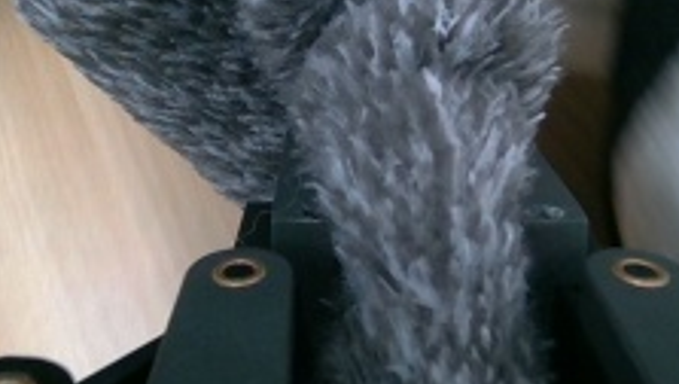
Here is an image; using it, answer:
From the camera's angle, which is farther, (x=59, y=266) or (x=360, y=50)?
(x=59, y=266)

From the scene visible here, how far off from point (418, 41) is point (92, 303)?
0.525 ft

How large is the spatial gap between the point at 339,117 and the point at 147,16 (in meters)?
0.04

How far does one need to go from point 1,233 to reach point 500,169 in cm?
19.6

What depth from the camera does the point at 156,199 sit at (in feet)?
0.69

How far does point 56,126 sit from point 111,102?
0.071 feet

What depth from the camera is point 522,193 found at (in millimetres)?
78

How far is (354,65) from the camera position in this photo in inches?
3.13

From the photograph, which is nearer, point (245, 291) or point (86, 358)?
point (245, 291)

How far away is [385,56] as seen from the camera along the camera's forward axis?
0.08 meters

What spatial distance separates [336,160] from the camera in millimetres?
78

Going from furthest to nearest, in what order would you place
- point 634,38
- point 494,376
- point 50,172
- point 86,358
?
1. point 50,172
2. point 86,358
3. point 634,38
4. point 494,376

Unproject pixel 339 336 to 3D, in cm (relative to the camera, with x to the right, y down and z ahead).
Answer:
(0.0, 1.6, 7.6)

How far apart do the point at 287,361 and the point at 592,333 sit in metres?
0.03

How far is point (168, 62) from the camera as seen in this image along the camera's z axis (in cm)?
10.5

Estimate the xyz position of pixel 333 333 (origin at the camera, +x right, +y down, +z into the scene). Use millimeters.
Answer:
(-1, 16, 77)

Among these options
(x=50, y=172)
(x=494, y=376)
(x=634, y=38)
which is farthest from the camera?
(x=50, y=172)

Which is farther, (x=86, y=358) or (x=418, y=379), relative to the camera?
(x=86, y=358)

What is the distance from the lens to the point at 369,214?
2.93 inches

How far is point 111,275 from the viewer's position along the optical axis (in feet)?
0.68

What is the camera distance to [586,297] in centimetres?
7.2

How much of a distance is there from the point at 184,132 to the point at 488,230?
0.07 meters

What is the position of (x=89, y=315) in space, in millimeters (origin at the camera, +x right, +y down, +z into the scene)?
(-75, 37, 203)
